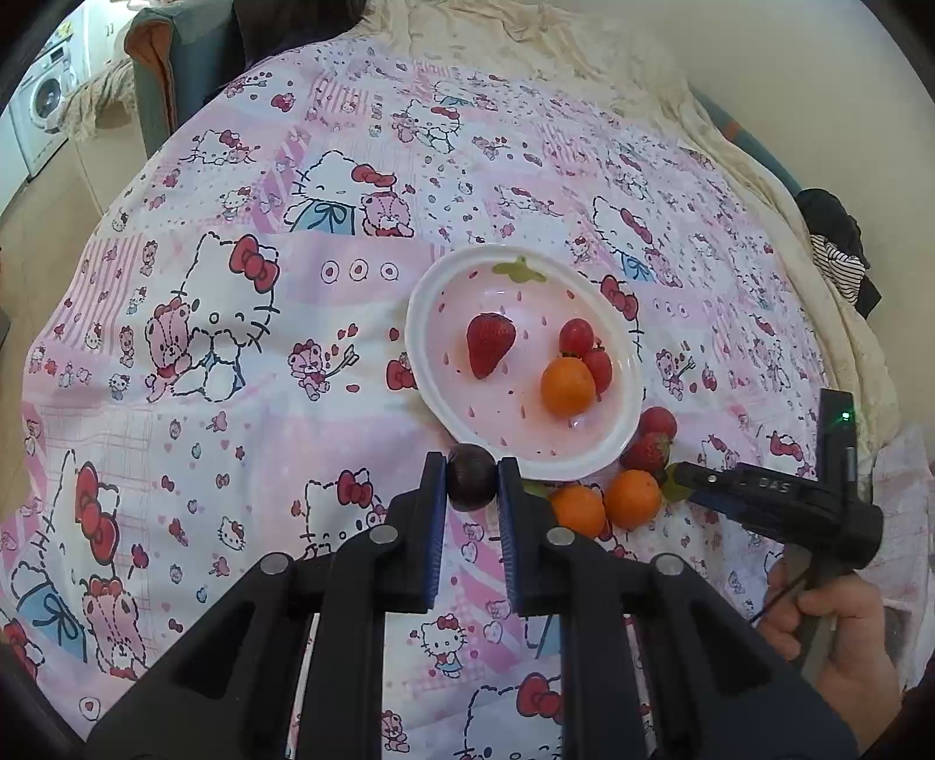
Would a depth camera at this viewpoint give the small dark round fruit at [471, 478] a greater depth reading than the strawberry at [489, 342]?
No
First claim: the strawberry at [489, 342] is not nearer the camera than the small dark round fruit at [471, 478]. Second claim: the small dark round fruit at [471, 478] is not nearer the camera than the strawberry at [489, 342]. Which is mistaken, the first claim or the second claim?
The second claim
